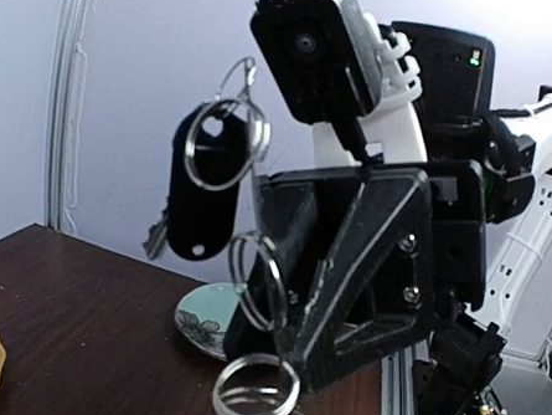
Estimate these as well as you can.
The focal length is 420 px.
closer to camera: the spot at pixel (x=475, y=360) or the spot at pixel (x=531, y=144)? the spot at pixel (x=531, y=144)
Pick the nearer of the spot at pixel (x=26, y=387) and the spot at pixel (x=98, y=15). the spot at pixel (x=26, y=387)
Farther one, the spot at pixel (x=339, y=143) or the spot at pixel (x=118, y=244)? the spot at pixel (x=118, y=244)
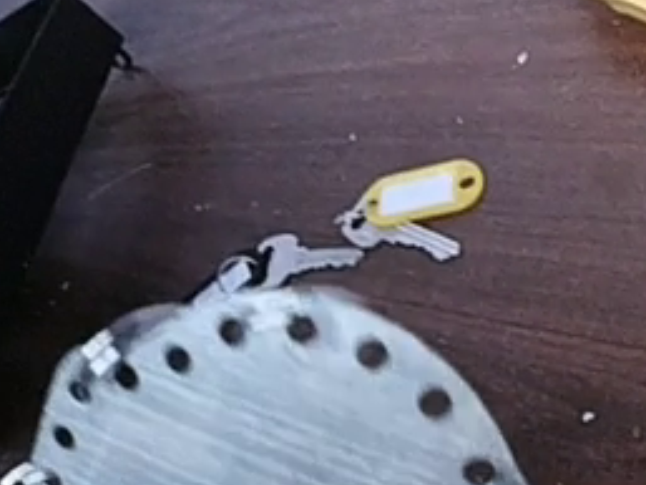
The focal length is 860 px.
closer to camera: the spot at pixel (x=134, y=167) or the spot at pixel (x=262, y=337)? the spot at pixel (x=262, y=337)
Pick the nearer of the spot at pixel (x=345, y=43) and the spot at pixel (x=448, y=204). the spot at pixel (x=448, y=204)
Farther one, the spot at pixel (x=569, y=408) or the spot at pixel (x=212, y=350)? the spot at pixel (x=569, y=408)
